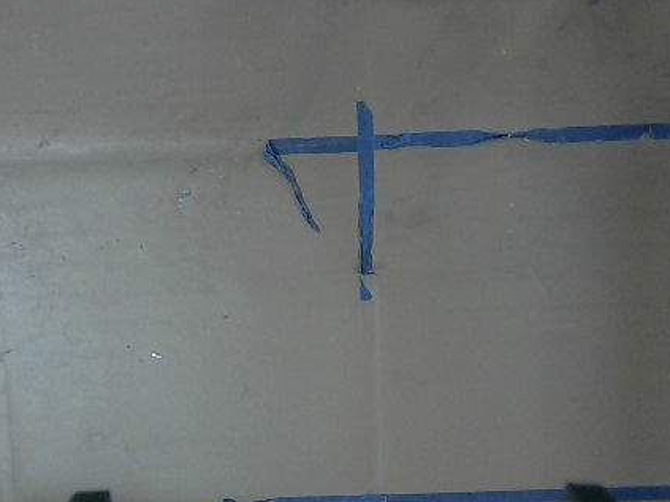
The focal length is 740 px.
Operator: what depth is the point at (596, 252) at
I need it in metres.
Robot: It's about 0.489 m away.
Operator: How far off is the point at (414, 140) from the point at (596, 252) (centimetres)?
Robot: The distance is about 13.9 cm.
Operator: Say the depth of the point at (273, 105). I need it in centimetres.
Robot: Somewhere near 46.5 cm.
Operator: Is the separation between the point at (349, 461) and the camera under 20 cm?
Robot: no
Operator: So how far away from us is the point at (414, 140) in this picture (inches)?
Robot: Approximately 18.6 in.
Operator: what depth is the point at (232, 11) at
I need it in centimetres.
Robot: Maybe 45.6 cm.
